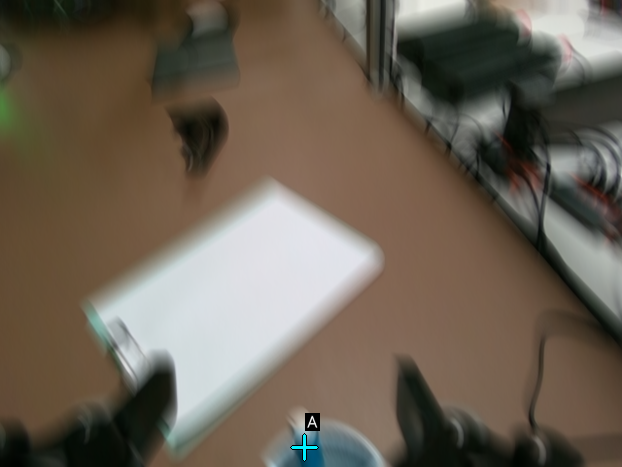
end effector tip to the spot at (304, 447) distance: 8.6 cm.
